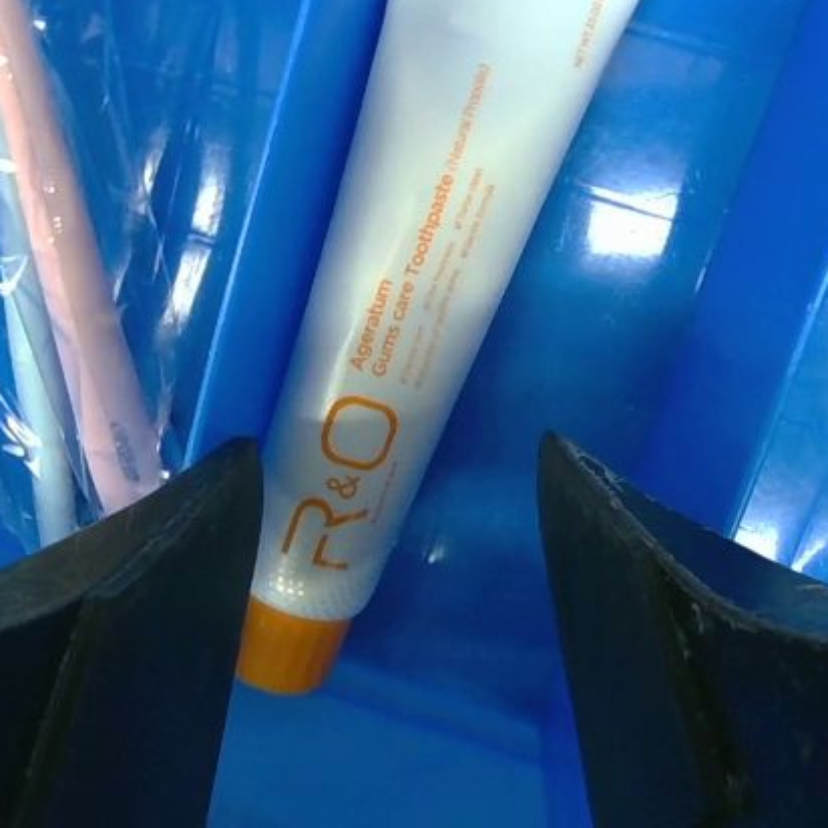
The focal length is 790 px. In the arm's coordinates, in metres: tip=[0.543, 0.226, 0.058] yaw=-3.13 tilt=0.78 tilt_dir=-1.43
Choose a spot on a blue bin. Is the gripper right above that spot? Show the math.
Blue bin: at (772, 274)
Spot straight below the gripper: (399, 444)
Error right in the picture ≈ 0.064 m
Error up in the picture ≈ 0.033 m
Picture right, in the arm's axes = (cos(yaw), sin(yaw)) = (cos(-3.13), sin(-3.13)) = (-1.000, -0.012)
Picture up, in the arm's axes = (-sin(yaw), cos(yaw)) = (0.012, -1.000)
Move = error right × picture right + error up × picture up = 0.064 × (-1.000, -0.012) + 0.033 × (0.012, -1.000) = (-0.064, -0.034) m
New position = tip + move = (0.543, 0.226) + (-0.064, -0.034) = (0.479, 0.192) m
Distance to move = √((-0.064)² + (-0.034)²) = 0.072 m
Lined up (within 0.02 m)? 0.072 ≥ 0.02, so no
